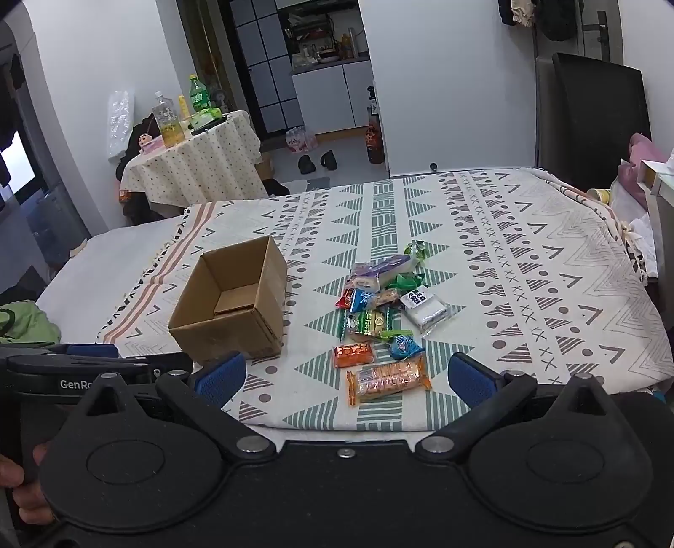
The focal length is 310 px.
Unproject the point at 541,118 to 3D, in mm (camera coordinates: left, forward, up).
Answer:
(-558, 683, 451)

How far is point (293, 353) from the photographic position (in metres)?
0.461

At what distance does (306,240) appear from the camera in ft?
2.301

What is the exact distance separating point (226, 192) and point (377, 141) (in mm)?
1266

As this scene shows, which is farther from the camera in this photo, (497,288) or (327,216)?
(327,216)

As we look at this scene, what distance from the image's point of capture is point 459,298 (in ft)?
1.548

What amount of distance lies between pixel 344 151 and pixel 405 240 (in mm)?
2100

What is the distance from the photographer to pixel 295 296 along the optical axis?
559 mm

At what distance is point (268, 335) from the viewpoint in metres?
0.426

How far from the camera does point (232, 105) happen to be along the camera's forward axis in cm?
296.4

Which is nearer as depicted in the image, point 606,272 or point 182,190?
point 606,272

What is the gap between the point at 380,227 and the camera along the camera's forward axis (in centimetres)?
68.7

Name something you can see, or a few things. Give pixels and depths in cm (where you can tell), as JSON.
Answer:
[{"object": "round side table", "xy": [202, 160], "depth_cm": 100.7}, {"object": "long clear-and-orange biscuit pack", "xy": [388, 376]}]

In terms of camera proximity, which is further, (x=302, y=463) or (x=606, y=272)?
(x=606, y=272)

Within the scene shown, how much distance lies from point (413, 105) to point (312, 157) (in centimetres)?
121.7

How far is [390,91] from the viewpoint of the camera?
1458mm

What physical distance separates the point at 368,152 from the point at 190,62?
1429 mm

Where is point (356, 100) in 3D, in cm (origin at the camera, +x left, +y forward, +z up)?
(-9.8, 254.5, 160.9)
